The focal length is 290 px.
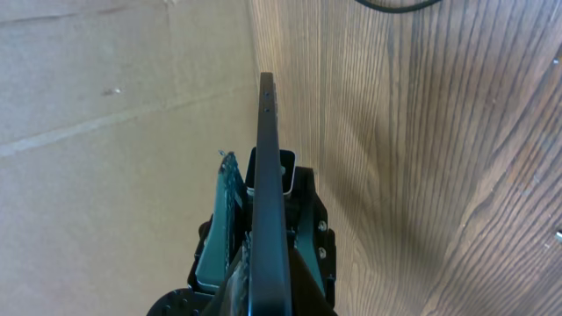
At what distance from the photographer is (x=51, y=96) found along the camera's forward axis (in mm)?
345

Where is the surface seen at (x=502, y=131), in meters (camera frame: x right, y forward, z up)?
(0.186, 0.234, 0.021)

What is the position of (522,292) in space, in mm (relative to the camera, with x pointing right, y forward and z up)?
(238, 275, -133)

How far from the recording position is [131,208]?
0.469 metres

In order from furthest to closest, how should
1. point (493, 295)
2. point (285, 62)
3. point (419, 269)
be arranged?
point (285, 62) → point (419, 269) → point (493, 295)

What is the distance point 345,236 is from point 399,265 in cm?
10.0

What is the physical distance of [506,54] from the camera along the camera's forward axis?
0.697ft

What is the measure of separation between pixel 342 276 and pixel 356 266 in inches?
2.77

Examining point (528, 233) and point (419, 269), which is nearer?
point (528, 233)

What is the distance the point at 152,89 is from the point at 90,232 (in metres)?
0.246

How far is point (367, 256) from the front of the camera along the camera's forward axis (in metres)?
0.452

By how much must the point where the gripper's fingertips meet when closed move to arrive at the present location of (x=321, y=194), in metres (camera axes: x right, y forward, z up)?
(0.074, 0.390, -0.029)

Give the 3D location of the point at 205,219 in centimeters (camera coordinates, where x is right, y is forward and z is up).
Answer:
(-14.6, 57.2, -12.5)

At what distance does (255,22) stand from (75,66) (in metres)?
0.254

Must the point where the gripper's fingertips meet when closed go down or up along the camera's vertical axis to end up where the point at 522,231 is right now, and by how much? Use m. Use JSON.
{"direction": "down", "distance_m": 0.032}

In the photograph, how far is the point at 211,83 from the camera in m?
0.462

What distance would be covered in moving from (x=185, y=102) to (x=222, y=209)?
34.5cm

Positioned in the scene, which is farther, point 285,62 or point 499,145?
point 285,62

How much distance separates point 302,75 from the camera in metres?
0.404

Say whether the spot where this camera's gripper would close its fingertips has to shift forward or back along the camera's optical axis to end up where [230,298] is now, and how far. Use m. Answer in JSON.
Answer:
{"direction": "back", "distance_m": 0.033}

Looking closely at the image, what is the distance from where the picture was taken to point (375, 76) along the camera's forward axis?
12.21 inches

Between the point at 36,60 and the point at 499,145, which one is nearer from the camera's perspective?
the point at 499,145

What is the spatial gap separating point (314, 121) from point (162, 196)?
0.955ft

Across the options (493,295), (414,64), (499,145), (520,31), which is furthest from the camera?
(493,295)

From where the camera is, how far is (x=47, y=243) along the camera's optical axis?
41.4 cm

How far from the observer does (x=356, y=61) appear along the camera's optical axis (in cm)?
32.2

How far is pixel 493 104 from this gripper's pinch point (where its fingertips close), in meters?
0.237
